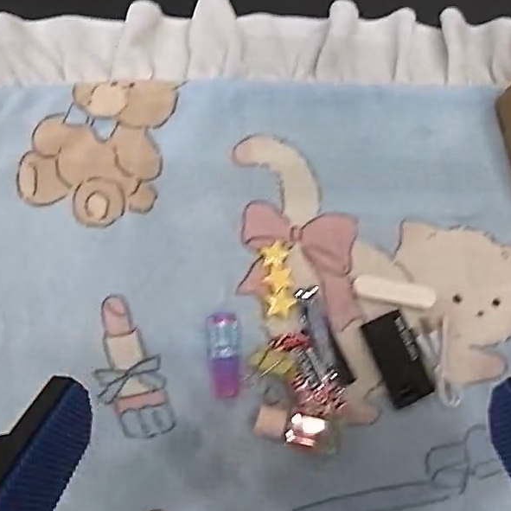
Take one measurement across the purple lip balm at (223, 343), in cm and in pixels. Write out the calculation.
Real size ≈ 5.3 cm
Edge pixels: (222, 312), (225, 398)
Apparent size = √((225 - 222)² + (398 - 312)²) = 86 px
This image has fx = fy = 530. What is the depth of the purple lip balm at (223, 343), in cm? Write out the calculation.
Depth = focal length × real size / apparent size = 530 × 5.3 / 86 = 32.7 cm
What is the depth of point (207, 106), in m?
0.38
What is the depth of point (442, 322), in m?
0.35
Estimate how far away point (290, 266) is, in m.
0.35
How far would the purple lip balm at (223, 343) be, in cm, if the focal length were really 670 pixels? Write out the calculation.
Depth = focal length × real size / apparent size = 670 × 5.3 / 86 = 41.3 cm
